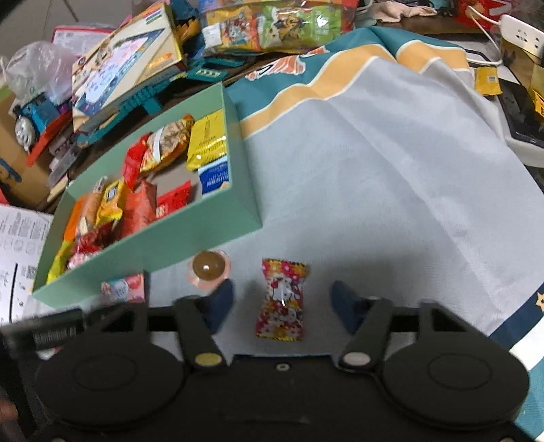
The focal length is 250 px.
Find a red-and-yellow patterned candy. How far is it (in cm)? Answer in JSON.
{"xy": [282, 300], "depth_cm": 17.3}
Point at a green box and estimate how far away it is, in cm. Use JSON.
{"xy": [190, 234], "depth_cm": 21.1}
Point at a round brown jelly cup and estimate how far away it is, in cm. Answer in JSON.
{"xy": [207, 268], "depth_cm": 21.3}
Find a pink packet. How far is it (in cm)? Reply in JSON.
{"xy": [124, 289], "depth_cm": 22.7}
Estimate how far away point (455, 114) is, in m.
0.213
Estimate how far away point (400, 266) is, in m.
0.168
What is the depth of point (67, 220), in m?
0.358
